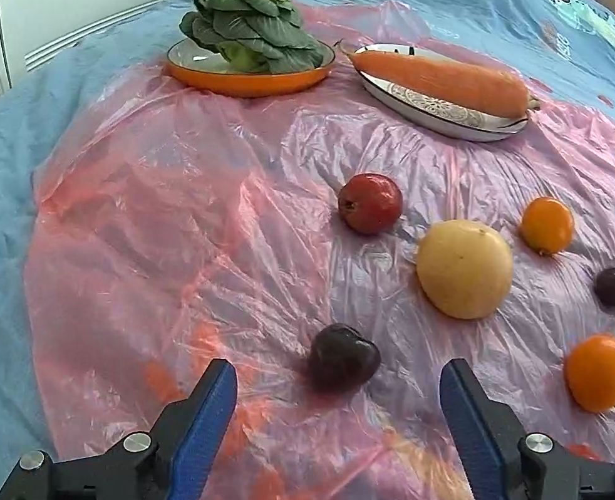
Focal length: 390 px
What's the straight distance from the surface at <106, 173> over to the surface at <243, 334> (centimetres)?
13.3
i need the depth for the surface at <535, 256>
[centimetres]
21.7
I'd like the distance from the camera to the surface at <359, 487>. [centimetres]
12.0
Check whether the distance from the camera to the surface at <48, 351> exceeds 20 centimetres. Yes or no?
no
